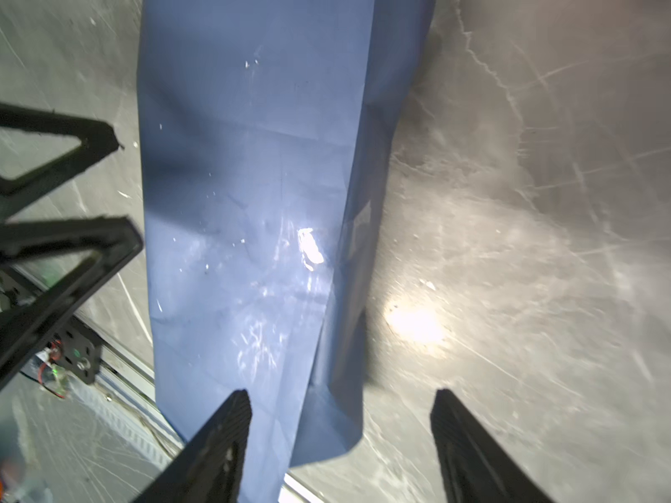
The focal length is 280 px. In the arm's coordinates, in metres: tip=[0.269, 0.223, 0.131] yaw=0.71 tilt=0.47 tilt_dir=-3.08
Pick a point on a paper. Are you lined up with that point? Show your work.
Paper: pixel (258, 196)
Where the gripper would land: (398, 286)
Gap right in the picture ≈ -0.054 m
Gap up in the picture ≈ 0.063 m
Picture right, in the arm's axes = (cos(yaw), sin(yaw)) = (cos(0.71), sin(0.71)) = (0.758, 0.652)
Picture up, in the arm's axes = (-sin(yaw), cos(yaw)) = (-0.652, 0.758)
Move = gap right × picture right + gap up × picture up = -0.054 × (0.758, 0.652) + 0.063 × (-0.652, 0.758) = (-0.082, 0.013) m
New position = tip + move = (0.269, 0.223) + (-0.082, 0.013) = (0.187, 0.236) m
Distance to move = √((-0.082)² + 0.013²) = 0.083 m
Lined up (within 0.02 m)? 0.083 ≥ 0.02, so no
